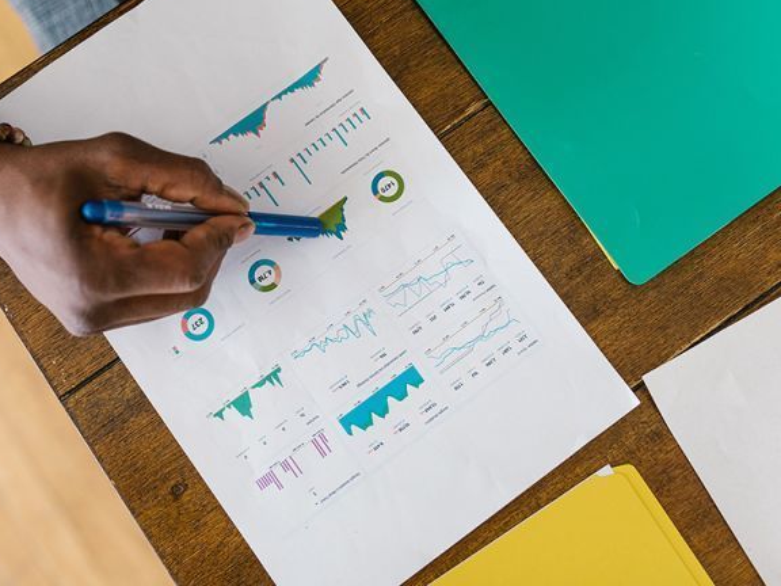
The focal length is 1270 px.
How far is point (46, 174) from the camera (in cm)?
65.3
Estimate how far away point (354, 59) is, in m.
0.733
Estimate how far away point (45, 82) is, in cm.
73.4
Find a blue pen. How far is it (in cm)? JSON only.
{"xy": [193, 219], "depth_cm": 65.8}
